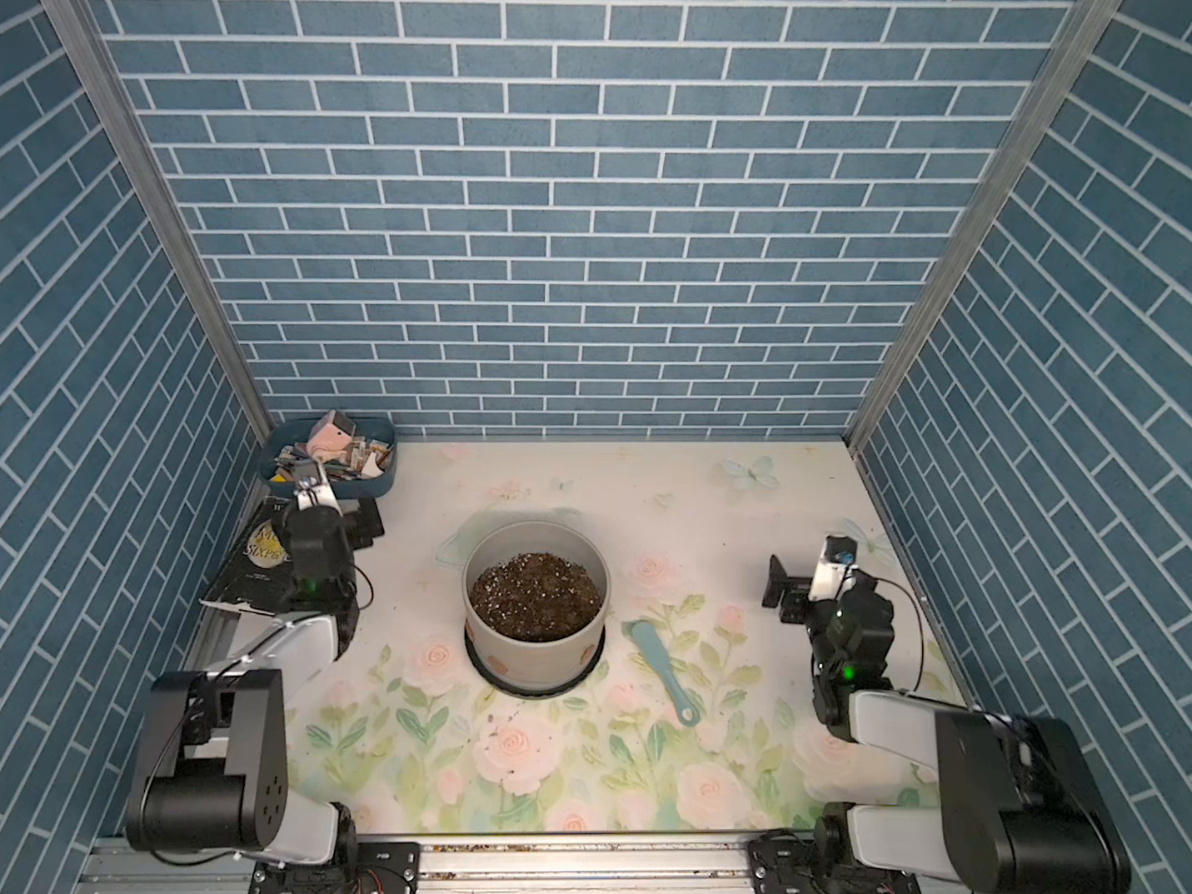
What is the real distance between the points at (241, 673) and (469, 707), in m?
0.458
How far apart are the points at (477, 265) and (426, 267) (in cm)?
8.4
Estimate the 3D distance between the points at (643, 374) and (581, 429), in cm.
18.0
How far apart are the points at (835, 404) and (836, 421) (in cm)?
4.3
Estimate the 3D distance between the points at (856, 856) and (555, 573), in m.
0.491
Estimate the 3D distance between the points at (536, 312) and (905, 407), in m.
0.697
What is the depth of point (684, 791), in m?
0.817
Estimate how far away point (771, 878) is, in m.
0.746
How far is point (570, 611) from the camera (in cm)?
88.0
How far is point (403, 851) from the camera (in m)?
0.762
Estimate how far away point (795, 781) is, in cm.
83.2
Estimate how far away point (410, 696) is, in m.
0.905
